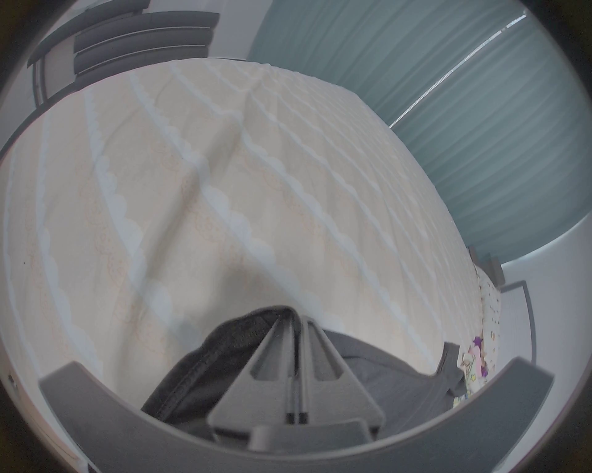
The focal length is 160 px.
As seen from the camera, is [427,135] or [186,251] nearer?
[186,251]

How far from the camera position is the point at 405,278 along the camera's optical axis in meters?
0.209

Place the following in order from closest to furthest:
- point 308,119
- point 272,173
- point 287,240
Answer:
point 287,240, point 272,173, point 308,119

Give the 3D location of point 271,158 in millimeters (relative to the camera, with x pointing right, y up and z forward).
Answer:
(-27, 87, 167)

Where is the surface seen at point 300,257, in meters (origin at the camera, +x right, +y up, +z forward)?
(0.004, -0.018, 0.137)

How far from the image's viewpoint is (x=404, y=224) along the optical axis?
0.269m

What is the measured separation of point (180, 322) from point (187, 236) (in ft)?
0.190

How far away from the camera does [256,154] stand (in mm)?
159

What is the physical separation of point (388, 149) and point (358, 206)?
1.353 ft

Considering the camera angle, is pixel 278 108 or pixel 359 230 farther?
pixel 278 108

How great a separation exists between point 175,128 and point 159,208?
105 mm

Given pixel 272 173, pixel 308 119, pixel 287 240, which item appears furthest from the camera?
pixel 308 119

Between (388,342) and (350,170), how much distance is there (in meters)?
0.247

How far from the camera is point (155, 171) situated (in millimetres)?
103

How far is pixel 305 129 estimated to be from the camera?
23.2 centimetres

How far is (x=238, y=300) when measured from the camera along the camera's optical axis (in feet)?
0.336

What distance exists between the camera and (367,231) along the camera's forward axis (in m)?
0.197

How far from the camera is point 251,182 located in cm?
14.3

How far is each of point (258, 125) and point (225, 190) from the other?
122 mm

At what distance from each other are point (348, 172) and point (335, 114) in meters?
0.243

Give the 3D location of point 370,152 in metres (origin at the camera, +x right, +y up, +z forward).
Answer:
(0.177, 0.197, 0.329)

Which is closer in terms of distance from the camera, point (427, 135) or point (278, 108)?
point (278, 108)

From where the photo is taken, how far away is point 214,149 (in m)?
0.133
